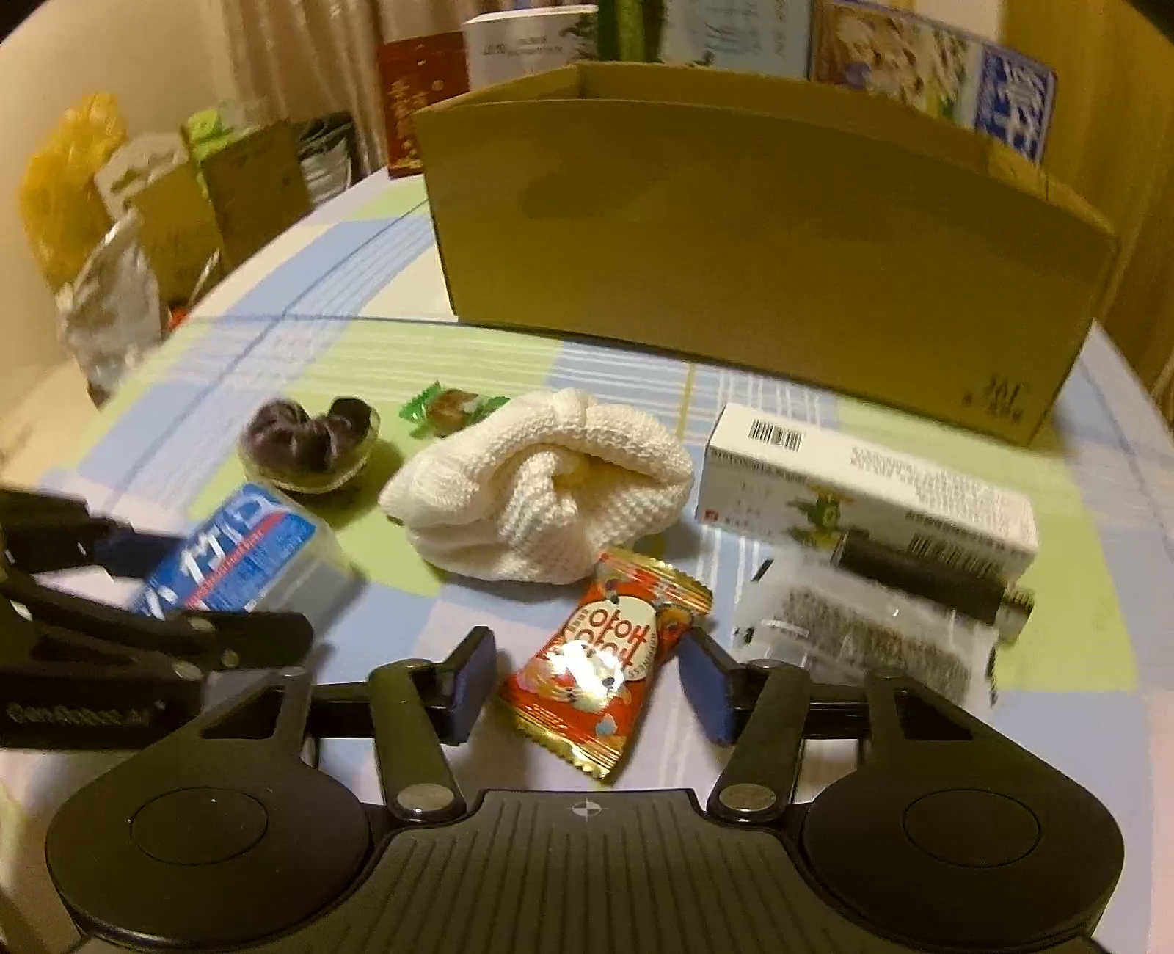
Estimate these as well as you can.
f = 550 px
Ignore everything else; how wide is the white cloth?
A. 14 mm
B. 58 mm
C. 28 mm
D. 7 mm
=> B
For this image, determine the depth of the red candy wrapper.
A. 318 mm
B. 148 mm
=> B
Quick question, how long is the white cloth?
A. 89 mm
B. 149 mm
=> A
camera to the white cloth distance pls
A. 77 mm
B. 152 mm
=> B
